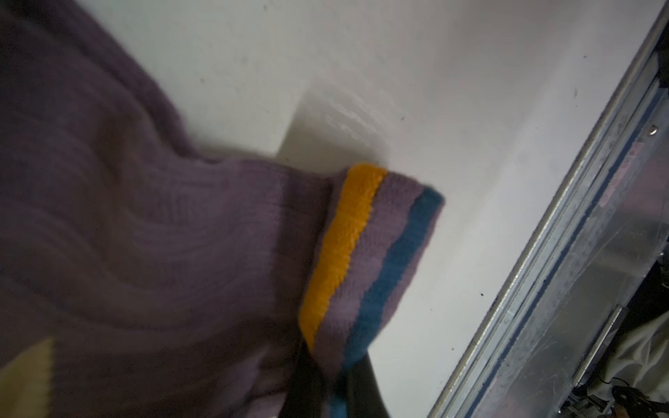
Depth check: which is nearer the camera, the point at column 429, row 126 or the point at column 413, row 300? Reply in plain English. The point at column 429, row 126 is the nearer one.
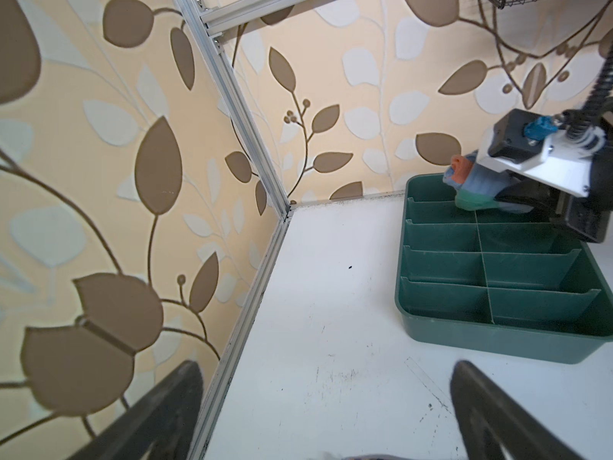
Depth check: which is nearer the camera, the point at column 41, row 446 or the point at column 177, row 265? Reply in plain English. The point at column 41, row 446 is the nearer one.
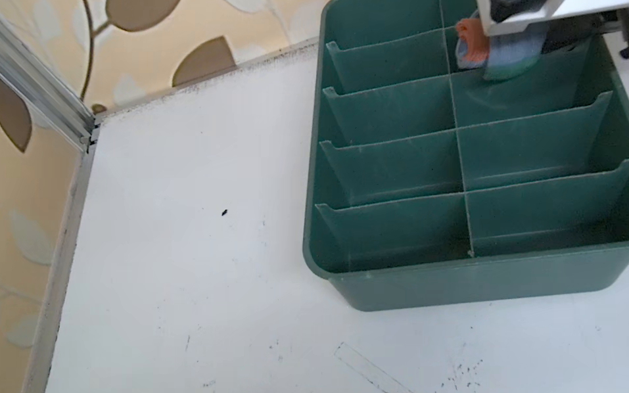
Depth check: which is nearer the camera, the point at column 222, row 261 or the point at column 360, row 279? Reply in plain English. The point at column 360, row 279 is the nearer one.
